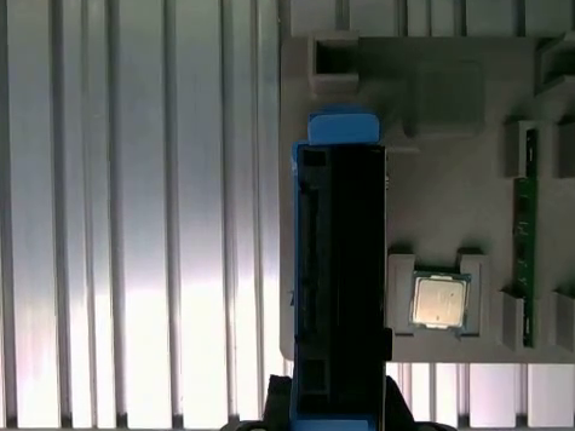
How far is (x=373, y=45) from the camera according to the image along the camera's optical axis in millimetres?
313

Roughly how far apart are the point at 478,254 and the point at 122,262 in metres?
0.24

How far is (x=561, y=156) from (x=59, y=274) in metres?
0.35

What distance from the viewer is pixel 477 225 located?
0.31 m

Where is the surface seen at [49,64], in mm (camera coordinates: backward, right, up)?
(-332, -164, 104)

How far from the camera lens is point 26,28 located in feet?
1.09

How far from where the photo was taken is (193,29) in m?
0.33

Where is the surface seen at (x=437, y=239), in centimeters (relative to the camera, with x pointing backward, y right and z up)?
(-31.5, 10.0, -1.6)

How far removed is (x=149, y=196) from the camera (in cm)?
33.3

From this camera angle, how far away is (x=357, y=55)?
31.4cm

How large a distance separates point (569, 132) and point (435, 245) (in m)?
0.11

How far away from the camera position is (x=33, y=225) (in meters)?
0.34

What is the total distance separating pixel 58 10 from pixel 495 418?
1.353 feet

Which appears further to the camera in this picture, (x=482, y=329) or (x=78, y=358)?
(x=78, y=358)

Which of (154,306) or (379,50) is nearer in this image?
(379,50)

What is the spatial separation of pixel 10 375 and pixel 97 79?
0.715 ft

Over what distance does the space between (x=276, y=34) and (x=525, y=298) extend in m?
0.24

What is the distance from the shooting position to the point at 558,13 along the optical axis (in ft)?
1.01

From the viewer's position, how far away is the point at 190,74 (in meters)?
0.33

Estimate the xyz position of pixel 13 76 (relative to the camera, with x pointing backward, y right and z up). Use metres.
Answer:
(-0.334, -0.189, 0.096)

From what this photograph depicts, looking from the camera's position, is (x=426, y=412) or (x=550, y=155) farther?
(x=426, y=412)
